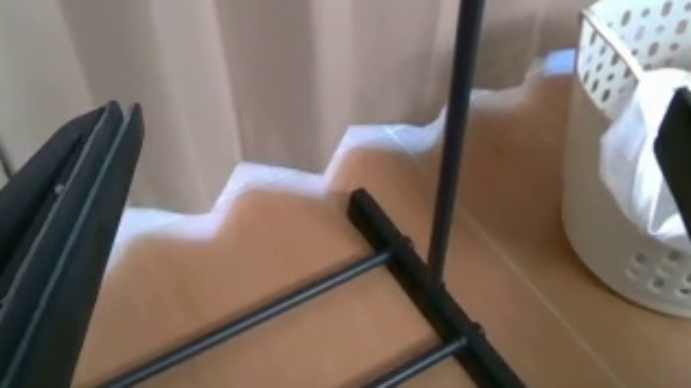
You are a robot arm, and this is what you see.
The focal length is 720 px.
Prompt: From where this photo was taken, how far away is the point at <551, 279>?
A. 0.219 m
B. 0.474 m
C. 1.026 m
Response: C. 1.026 m

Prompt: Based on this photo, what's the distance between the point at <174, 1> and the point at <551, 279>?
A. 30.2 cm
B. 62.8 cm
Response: B. 62.8 cm

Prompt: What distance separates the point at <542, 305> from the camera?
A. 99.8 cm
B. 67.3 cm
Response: A. 99.8 cm

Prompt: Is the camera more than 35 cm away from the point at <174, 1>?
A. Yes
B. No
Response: A. Yes

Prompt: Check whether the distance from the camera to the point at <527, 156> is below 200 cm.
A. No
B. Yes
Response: B. Yes

